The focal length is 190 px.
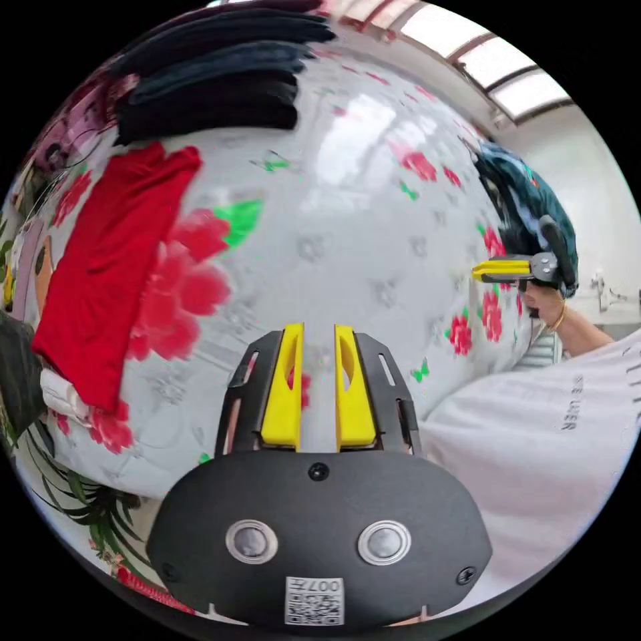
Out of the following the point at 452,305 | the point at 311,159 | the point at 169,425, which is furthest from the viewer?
the point at 452,305

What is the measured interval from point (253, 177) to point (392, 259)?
26.8cm

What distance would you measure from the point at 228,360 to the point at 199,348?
4.2 centimetres

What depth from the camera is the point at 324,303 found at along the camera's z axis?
0.851 ft

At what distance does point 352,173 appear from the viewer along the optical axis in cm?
28.5

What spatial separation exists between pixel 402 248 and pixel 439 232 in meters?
0.142

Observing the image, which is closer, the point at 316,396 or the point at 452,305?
the point at 316,396

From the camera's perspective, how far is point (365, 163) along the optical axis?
29.7 cm

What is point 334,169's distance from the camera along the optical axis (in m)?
0.274

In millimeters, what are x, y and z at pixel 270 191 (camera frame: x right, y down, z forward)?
(-77, -204, 239)

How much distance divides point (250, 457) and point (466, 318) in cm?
47.3

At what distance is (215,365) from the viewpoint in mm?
215

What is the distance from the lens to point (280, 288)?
242 millimetres

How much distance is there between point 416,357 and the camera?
1.000 feet

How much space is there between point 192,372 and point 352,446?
0.230 metres

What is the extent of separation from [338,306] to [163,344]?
249 millimetres

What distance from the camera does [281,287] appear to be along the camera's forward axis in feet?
0.796

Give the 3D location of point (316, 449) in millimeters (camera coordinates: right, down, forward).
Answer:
(-8, 185, 247)

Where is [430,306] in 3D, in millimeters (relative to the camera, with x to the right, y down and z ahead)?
(206, -36, 320)

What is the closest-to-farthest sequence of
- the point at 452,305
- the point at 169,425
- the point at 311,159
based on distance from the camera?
1. the point at 169,425
2. the point at 311,159
3. the point at 452,305

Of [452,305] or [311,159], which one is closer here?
[311,159]

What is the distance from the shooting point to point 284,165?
0.808ft

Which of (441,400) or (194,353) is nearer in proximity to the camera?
(194,353)
